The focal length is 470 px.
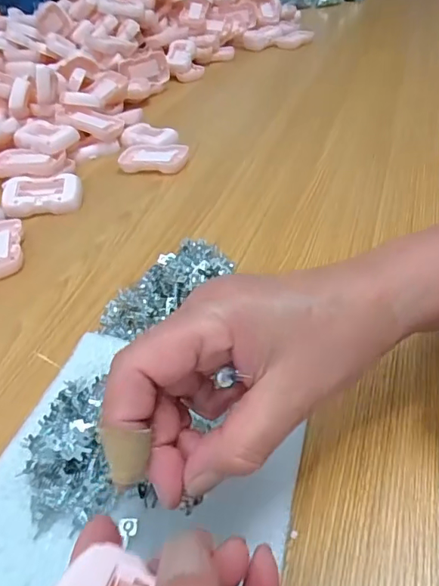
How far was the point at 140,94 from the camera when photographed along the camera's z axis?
2.641 feet

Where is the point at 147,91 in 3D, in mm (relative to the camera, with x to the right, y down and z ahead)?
(-128, -363, 817)

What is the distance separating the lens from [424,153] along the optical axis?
0.574 m

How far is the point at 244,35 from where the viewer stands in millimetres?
974

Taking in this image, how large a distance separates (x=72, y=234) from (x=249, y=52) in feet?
2.209

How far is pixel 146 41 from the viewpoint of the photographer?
36.07 inches

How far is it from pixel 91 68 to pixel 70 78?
0.054 metres

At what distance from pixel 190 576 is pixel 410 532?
0.152 m

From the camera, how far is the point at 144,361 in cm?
18.3

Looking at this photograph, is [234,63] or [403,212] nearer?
[403,212]

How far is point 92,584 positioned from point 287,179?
486 mm

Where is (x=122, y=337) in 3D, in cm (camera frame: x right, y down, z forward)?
(-7.8, 3.4, 39.1)

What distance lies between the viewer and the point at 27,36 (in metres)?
0.799

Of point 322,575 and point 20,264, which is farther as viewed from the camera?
point 20,264

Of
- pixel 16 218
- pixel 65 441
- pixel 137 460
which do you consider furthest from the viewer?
pixel 16 218

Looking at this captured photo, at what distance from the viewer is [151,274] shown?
437 mm

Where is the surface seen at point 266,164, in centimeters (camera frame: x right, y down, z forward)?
(6.3, -17.4, 61.1)

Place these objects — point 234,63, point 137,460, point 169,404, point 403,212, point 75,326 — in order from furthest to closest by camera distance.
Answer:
point 234,63
point 403,212
point 75,326
point 169,404
point 137,460

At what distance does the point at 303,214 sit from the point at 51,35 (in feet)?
2.115

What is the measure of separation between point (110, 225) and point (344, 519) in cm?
38.5

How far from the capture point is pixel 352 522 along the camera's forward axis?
266 millimetres

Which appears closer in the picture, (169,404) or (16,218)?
(169,404)

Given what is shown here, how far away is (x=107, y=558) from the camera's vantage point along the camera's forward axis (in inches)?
7.49
